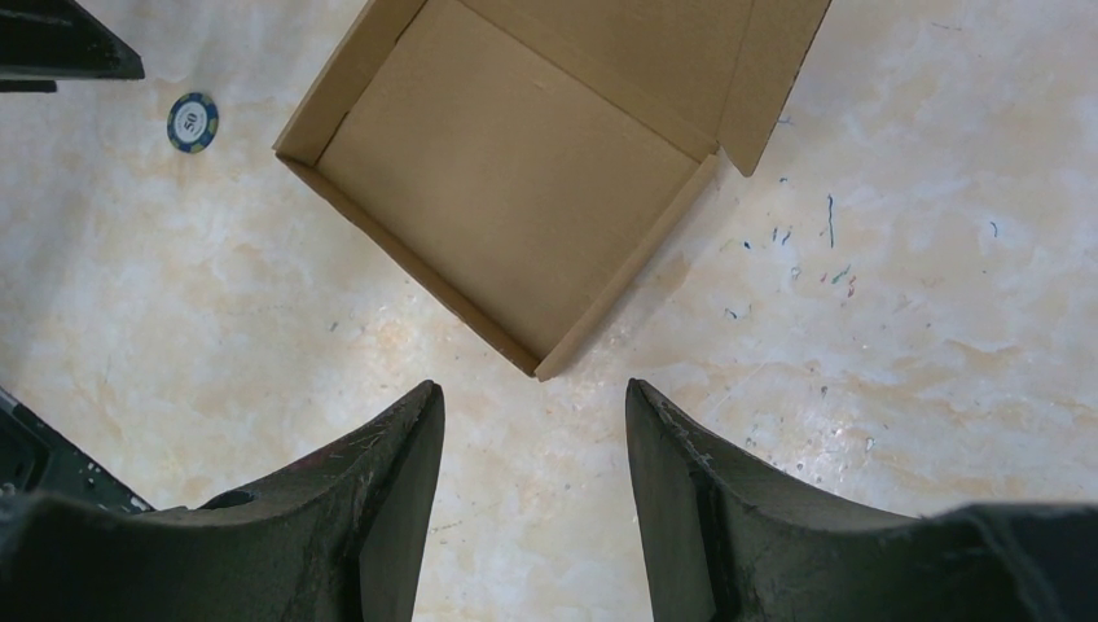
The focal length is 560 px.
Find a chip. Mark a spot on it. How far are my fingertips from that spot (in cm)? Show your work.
Where the fingertips would meet: at (534, 392), depth ≈ 14.9 cm
Chip: at (193, 122), depth ≈ 36.5 cm
Ahead = object depth − fingertip depth = 36.5 − 14.9 = 21.6 cm
Right of the fingertips ≈ -23.0 cm
Down from the fingertips ≈ -14.7 cm
Distance = √(ahead² + right² + down²) = √(21.6² + (-23.0)² + (-14.7)²) = 34.8 cm
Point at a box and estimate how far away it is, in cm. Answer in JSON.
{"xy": [518, 169], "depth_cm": 30.3}
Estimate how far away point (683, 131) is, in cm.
26.3
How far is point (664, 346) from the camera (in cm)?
27.8
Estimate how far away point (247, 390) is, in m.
0.344
